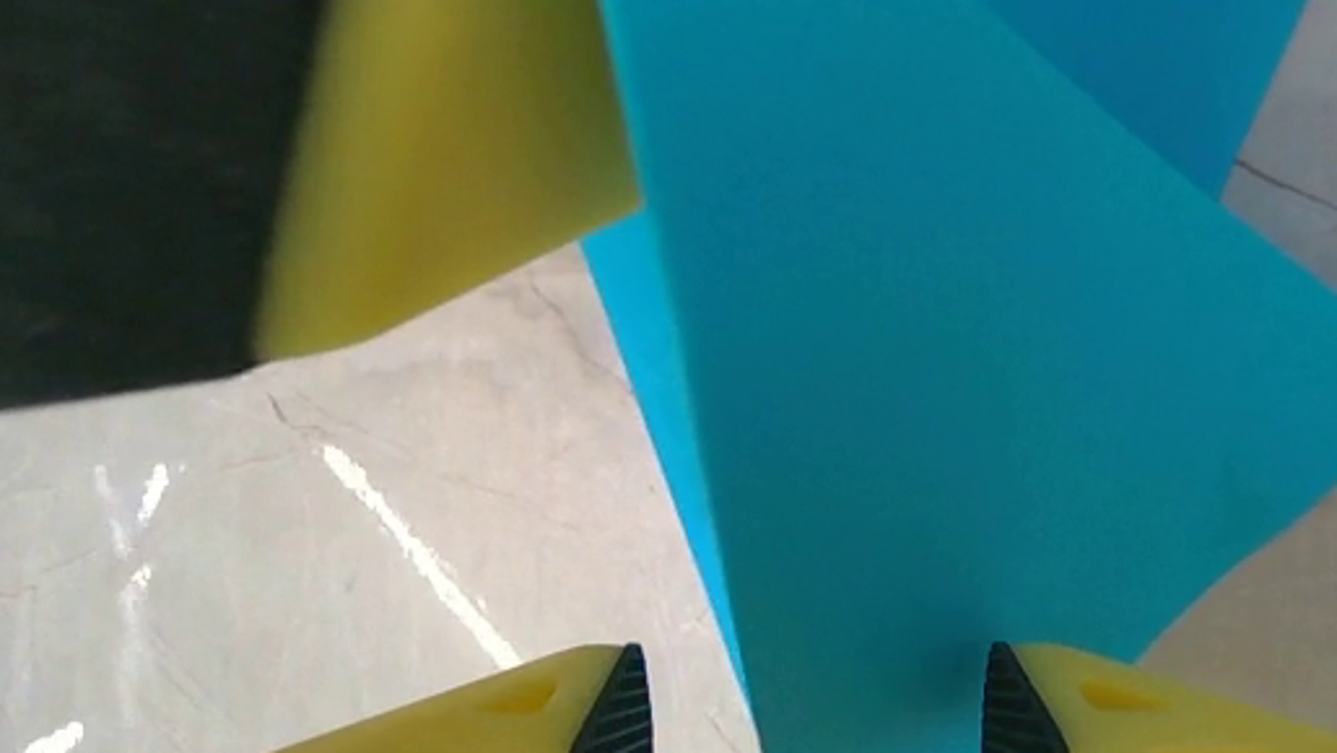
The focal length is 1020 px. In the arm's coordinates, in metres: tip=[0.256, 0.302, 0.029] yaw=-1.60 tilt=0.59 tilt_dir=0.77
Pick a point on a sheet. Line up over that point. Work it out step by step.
Sheet: at (1021, 362)
Spot straight below the gripper: (833, 681)
Gap right in the image ≈ 0.019 m
Gap up in the image ≈ 0.032 m
Image right, in the arm's axes = (cos(yaw), sin(yaw)) = (cos(-1.60), sin(-1.60)) = (-0.029, -1.000)
Image up, in the arm's axes = (-sin(yaw), cos(yaw)) = (1.000, -0.029)
Move = gap right · image right + gap up · image up = 0.019 · (-0.029, -1.000) + 0.032 · (1.000, -0.029) = (0.031, -0.020) m
New position = tip + move = (0.256, 0.302) + (0.031, -0.020) = (0.287, 0.282) m
Length of the move = √(0.031² + (-0.020)²) = 0.037 m
Lined up to begin with (within 0.02 m)? 0.037 ≥ 0.02, so no
